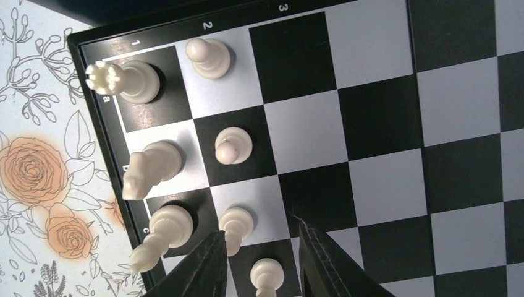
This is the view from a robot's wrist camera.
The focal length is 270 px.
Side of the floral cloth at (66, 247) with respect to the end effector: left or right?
Left.
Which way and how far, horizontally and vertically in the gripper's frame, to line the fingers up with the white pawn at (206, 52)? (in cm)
Left 2.2 cm; up 6.3 cm.
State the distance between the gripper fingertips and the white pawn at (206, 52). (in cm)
7.1 cm.
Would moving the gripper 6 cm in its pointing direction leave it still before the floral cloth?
No.
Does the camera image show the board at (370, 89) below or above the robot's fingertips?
Above.
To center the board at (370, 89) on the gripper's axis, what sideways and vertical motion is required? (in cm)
Right 4.2 cm; up 4.7 cm.
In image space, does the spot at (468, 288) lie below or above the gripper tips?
Below.
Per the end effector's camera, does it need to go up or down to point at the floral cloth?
Down.
